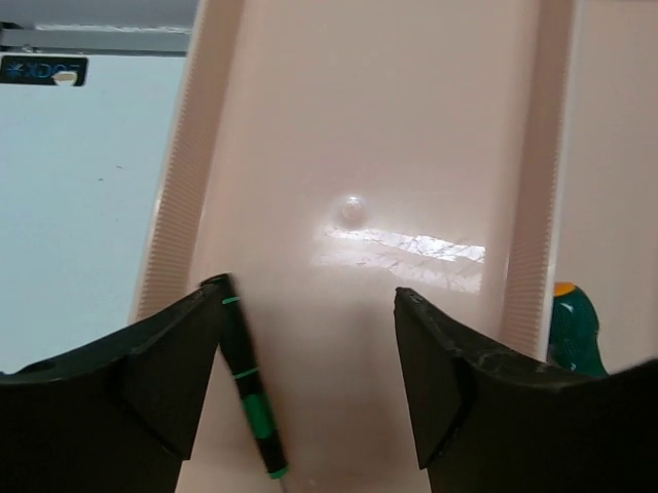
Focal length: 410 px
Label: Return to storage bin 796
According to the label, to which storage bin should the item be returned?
Bin 796

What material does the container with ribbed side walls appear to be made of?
Plastic

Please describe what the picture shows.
Two dark gripper fingers are positioned over a pale pink tray containing a slender green-and-black screwdriver, with a dark green and orange object partly visible to the right.

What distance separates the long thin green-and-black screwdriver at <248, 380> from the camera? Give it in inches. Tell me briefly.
The long thin green-and-black screwdriver at <248, 380> sits 7.6 in from the camera.

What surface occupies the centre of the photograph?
A shallow, pale pink tray

